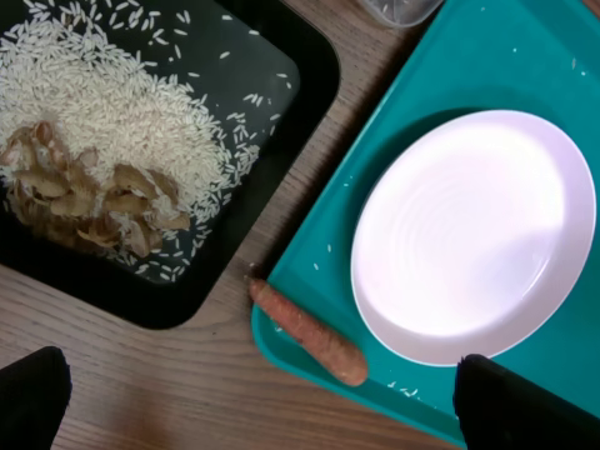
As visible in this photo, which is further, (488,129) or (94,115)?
(488,129)

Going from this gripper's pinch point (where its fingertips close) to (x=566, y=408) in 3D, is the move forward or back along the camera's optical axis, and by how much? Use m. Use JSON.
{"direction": "back", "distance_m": 0.023}

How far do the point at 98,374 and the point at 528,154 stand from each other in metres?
0.336

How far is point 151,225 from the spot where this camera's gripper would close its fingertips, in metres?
0.172

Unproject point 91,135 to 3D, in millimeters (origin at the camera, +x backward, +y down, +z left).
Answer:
(-217, -50, 116)

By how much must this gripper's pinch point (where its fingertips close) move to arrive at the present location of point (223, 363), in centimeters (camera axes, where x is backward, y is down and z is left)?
(-19.8, 6.7, 4.7)

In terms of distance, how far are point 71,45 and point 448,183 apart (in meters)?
0.248

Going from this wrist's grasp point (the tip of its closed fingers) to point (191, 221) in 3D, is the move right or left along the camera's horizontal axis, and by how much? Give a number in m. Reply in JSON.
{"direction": "left", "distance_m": 0.060}

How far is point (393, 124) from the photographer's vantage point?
0.272 metres

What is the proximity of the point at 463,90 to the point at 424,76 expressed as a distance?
1.19 inches

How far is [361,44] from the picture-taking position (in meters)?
0.255

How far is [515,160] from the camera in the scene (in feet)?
0.969

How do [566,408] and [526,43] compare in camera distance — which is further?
[526,43]

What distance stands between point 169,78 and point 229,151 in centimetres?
5.4

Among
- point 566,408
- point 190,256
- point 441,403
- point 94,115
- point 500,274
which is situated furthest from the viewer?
point 441,403

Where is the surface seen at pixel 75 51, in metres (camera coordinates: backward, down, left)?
(-0.209, -0.094, 0.121)

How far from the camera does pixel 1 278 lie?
0.235m

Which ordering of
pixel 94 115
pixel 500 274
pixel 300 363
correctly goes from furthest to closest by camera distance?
pixel 500 274, pixel 300 363, pixel 94 115

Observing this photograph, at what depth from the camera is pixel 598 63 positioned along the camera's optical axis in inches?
11.53

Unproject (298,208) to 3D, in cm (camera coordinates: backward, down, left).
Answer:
(-27.4, -1.1, 0.2)

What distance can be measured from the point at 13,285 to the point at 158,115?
5.56 inches

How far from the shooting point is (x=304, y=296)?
0.290 metres

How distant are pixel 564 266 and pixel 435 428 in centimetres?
16.4

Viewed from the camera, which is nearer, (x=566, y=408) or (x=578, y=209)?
(x=566, y=408)

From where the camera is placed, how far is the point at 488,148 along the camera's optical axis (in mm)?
287

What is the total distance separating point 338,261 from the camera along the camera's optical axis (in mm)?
289

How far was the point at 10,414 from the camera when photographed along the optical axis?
0.227ft
